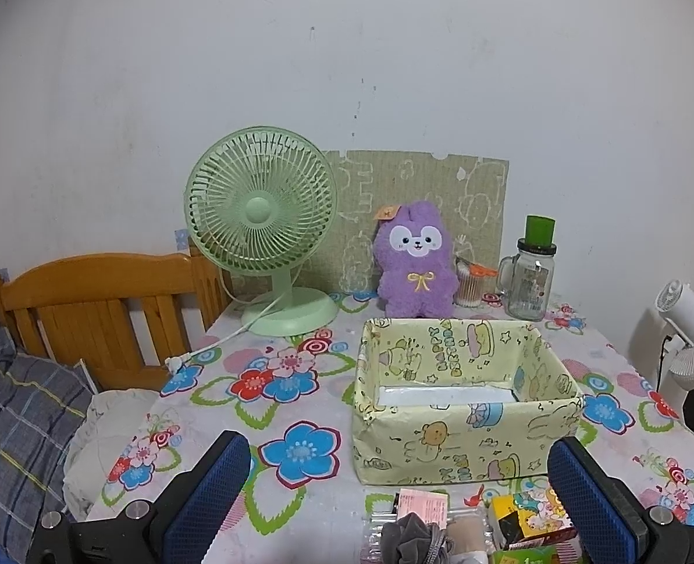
Input: Tell me how far into the scene the point at (674, 275) sits, measured from the camera. [mm] Just the number.
Output: 650
Input: So which is further, the point at (391, 476) or the point at (434, 167)?
Output: point at (434, 167)
Input: Determine the distance from the point at (434, 167) to the point at (674, 275). [mm] Just the number.
Output: 711
Input: Is the point at (173, 302) more distant from the camera than 300 mm?
Output: Yes
Input: What is the depth value of the point at (650, 494)? [mm] Just the number.
Output: 207
